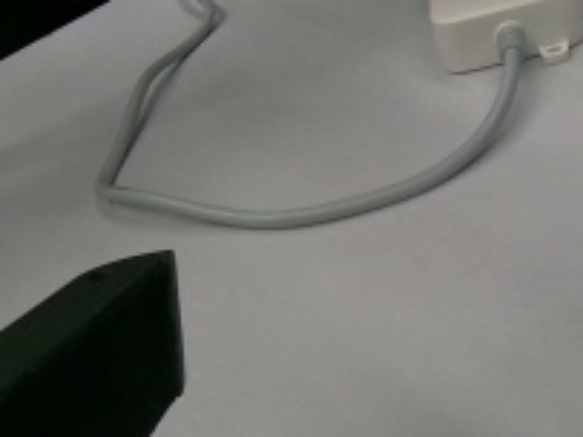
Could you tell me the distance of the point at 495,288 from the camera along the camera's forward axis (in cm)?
20.2

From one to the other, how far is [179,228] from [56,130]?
0.173m

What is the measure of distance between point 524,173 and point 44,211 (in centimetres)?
25.6

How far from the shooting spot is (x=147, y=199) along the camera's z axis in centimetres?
31.9

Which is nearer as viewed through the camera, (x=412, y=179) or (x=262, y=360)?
(x=262, y=360)

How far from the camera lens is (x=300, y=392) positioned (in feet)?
0.690

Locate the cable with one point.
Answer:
(305, 214)

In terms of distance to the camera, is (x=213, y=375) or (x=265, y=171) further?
(x=265, y=171)

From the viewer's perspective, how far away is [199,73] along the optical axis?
16.06 inches

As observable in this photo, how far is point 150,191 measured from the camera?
32.1cm

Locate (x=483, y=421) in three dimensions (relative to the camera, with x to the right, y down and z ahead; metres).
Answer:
(0.056, 0.059, 0.174)

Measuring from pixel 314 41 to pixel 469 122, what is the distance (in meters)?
0.143

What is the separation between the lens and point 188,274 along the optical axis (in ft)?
0.910

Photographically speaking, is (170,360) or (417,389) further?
(417,389)

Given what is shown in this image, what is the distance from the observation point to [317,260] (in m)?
0.249

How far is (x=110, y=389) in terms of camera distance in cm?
8.3

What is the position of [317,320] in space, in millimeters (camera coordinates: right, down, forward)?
(10, 37, 228)

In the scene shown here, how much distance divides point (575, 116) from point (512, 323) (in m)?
0.101
